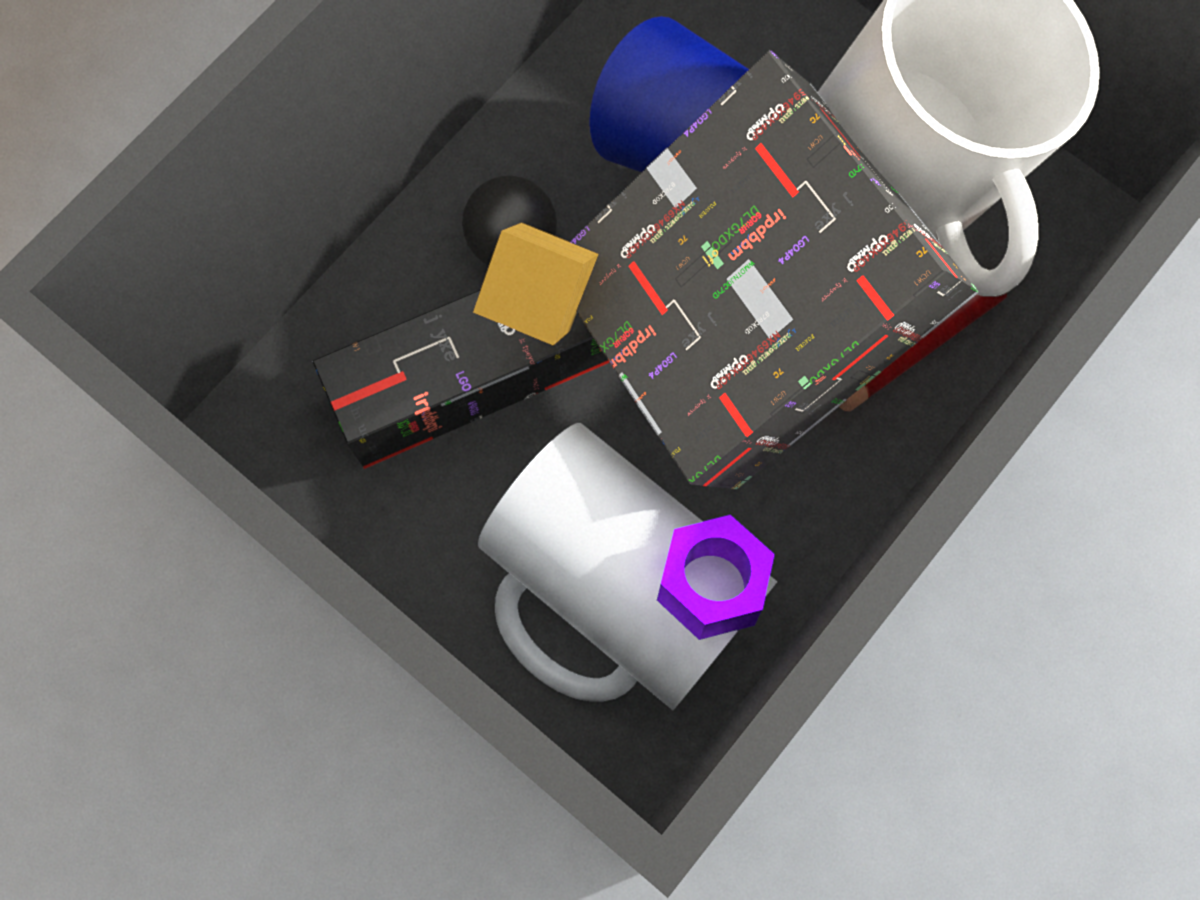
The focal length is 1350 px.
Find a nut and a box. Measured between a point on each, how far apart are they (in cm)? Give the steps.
Nut: pixel (728, 548), depth ≈ 51.1 cm
Box: pixel (759, 277), depth ≈ 49.2 cm
Difference in the image plane ≈ 10.1 cm
Depth difference = 51.1 - 49.2 = 1.9 cm
Distance = sqrt(difference in the image plane^2 + depth difference^2) = sqrt(10.1^2 + 1.9^2) = 10.3 cm
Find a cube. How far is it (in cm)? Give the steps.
Position in the image: (535, 283)
Edge pixels: (516, 329), (553, 236)
Apparent span = sqrt((553 - 516)^2 + (329 - 236)^2) = 100 px
True span ≈ 3.9 cm
Depth = focal length * true span / apparent span = 1350 * 3.9 / 100 = 52.6 cm
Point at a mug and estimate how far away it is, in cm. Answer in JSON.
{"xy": [978, 96], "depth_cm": 56.0}
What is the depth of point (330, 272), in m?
0.633
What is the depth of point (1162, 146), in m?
0.601
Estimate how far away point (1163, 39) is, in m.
0.549
